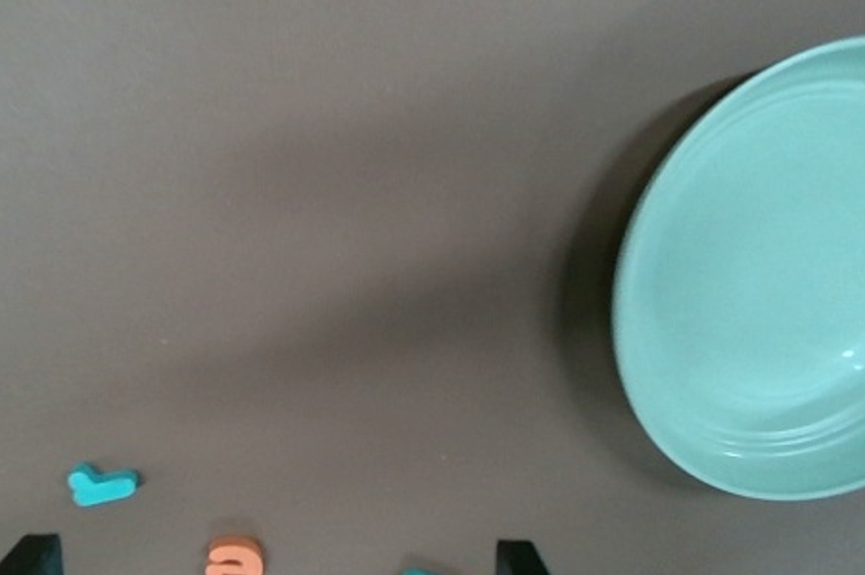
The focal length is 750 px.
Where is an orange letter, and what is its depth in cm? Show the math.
Location: (234, 570)
Endpoints: (208, 566), (263, 566)
Size in the image = 263 − 208 = 55 px
Real size ≈ 2.4 cm
Depth = focal length × real size / size in the image = 750 × 2.4 / 55 = 32.7 cm
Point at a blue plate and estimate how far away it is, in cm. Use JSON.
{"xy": [779, 307], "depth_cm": 32.8}
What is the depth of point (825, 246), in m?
0.32
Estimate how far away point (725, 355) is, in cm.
33.1
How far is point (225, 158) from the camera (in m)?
0.29
